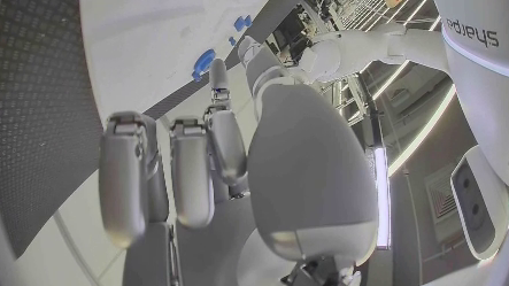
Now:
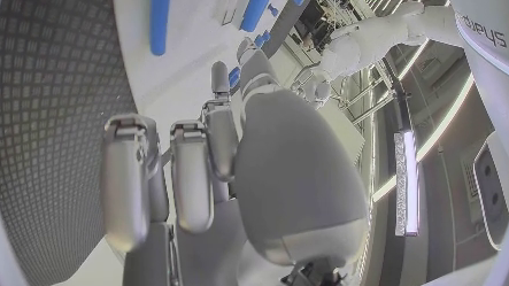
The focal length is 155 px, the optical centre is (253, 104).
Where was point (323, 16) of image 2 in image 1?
[303, 30]
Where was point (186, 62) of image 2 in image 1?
[154, 6]
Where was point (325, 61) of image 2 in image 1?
[304, 60]
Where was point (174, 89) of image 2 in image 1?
[134, 38]
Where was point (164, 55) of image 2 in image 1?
out of view
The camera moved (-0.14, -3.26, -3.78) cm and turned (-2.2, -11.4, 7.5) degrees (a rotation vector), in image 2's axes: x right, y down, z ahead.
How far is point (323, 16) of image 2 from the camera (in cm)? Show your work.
In image 1: (303, 30)
Lens distortion: too large to triangulate
Estimated depth ≈ 165.8 cm
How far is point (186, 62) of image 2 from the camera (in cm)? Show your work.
In image 1: (154, 6)
Lens distortion: too large to triangulate
Estimated depth ≈ 18.7 cm
